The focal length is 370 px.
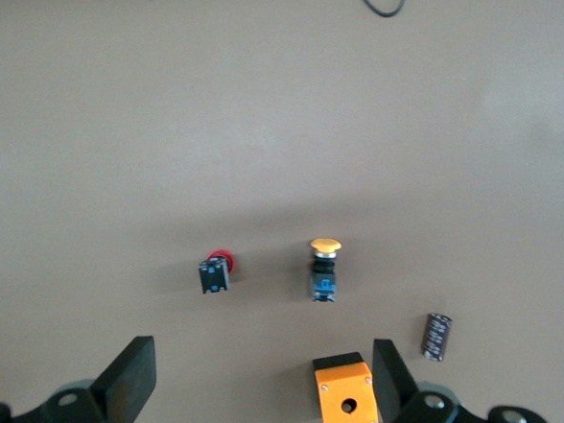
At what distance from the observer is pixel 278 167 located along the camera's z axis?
50.5 cm

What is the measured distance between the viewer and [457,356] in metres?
0.550

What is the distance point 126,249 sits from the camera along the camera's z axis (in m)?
0.507

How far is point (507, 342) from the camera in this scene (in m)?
0.552

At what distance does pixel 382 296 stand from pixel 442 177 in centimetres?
19.0

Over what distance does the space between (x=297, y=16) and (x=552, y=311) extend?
0.569 m

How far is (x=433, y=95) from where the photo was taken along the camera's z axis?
1.653ft

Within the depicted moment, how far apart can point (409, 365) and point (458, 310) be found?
11.2 cm

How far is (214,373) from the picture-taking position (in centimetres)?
53.3

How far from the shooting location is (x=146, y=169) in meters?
0.496

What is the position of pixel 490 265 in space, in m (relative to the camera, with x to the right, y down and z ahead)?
(0.308, 0.079, 0.536)

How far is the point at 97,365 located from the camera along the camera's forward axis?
1.716 ft

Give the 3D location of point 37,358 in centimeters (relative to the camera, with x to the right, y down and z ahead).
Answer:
(-33.8, 20.3, 51.7)

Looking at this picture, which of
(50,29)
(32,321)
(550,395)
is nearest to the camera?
(50,29)

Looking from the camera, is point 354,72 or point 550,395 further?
point 550,395

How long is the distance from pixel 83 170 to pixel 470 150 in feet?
1.732

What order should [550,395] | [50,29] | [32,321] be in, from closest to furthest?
[50,29], [32,321], [550,395]

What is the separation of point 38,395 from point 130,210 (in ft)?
0.967

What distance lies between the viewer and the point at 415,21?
0.492 metres

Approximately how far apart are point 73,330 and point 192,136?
314 mm

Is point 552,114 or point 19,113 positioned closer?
point 19,113

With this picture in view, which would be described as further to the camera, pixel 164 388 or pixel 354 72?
pixel 164 388

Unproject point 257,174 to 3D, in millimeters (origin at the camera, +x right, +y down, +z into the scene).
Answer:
(-33, -51, 504)
